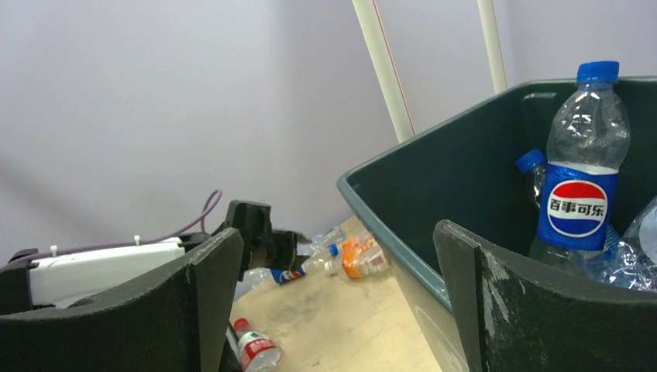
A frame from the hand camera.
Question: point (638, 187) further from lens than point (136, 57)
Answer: Nope

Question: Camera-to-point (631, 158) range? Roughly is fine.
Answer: Maybe 0.32 metres.

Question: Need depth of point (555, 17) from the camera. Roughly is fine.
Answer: About 0.57 metres from the camera.

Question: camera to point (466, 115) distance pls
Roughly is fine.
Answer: Point (466, 115) sits about 0.39 metres away.

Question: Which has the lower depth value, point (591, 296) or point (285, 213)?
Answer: Going with point (591, 296).

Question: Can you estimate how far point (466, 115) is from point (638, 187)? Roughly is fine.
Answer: Somewhere around 0.17 metres.

